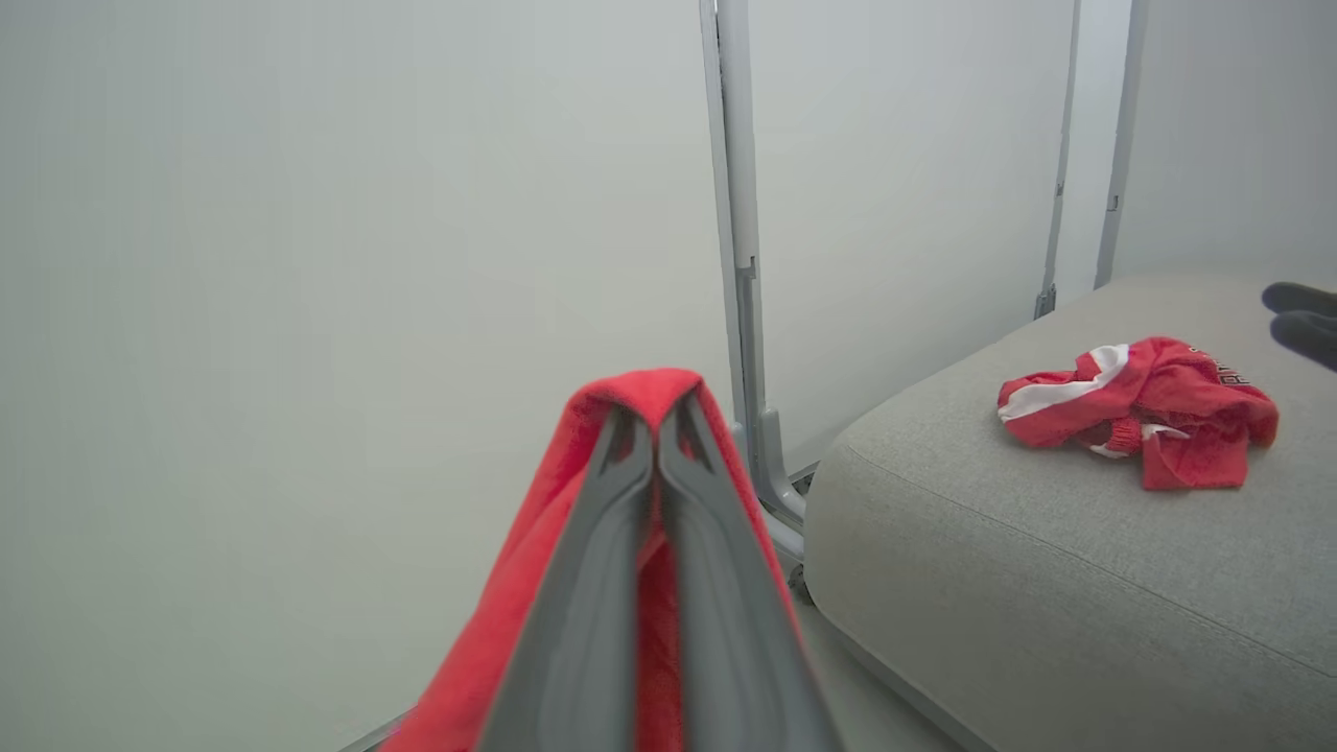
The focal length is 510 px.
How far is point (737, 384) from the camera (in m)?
0.823
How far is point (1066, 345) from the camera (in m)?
0.683
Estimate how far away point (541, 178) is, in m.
0.564
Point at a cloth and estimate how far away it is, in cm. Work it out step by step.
Pixel: (1153, 400)
Endpoints: (1121, 457), (1165, 337)
Size in pixels = √((1165 - 1121)² + (457 - 337)²) = 128 px
Real size ≈ 10.9 cm
Depth = focal length · real size / size in pixels = 510 · 10.9 / 128 = 43.4 cm
